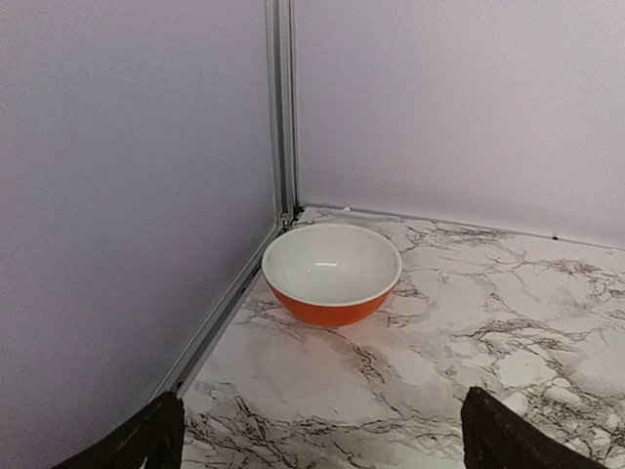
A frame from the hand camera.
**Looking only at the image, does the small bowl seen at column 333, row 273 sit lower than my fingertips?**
No.

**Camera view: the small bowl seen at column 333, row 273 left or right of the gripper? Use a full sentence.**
To line up with the small bowl seen at column 333, row 273, the gripper must shift right.

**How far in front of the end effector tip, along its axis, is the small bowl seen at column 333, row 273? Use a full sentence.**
The forward distance from the fingertips along the tool axis to the small bowl seen at column 333, row 273 is 21.0 centimeters.

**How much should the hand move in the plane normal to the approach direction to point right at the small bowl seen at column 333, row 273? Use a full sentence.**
The in-plane displacement from the gripper axis to the small bowl seen at column 333, row 273 amounts to 1.2 centimeters to the right and 7.1 centimeters down.

